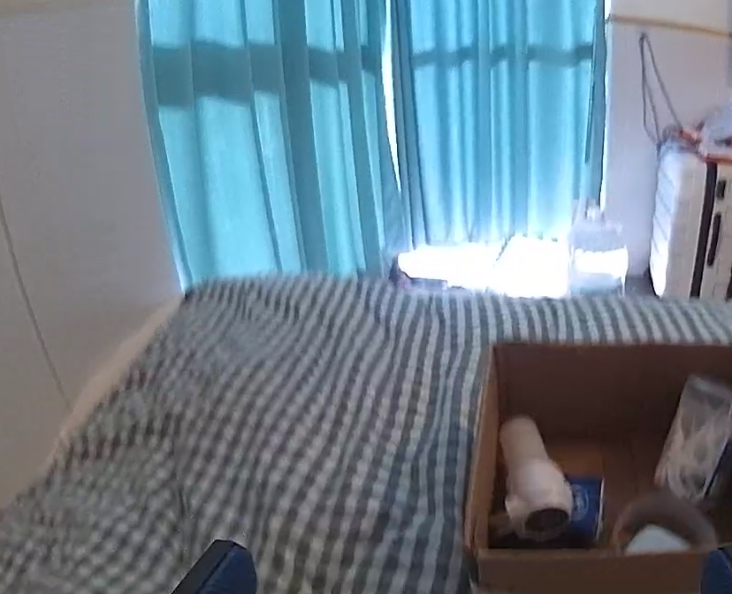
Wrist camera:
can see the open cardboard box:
yes
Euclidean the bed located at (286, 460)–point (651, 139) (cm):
215
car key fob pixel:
can't see any car key fob
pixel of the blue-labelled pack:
(587, 506)
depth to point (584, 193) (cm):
229
